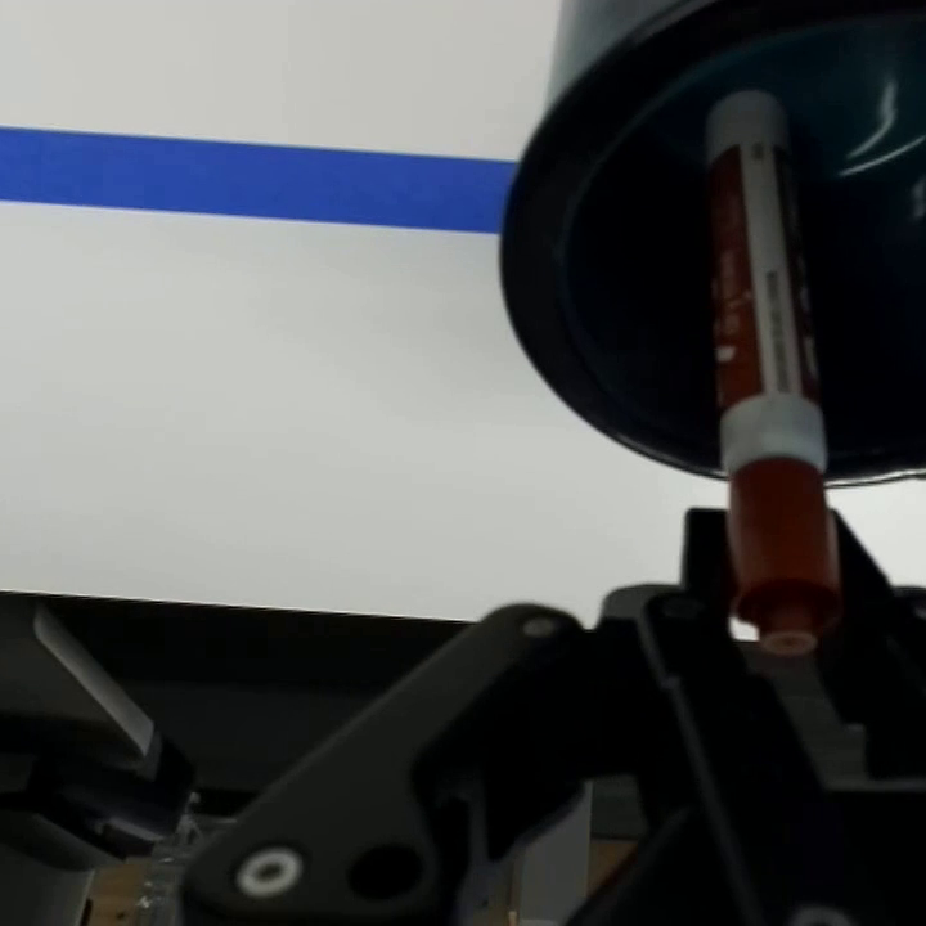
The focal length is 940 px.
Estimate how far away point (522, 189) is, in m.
0.13
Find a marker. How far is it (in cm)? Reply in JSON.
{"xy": [762, 284], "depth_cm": 15.5}
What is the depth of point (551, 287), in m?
0.15
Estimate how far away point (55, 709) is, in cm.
107.6
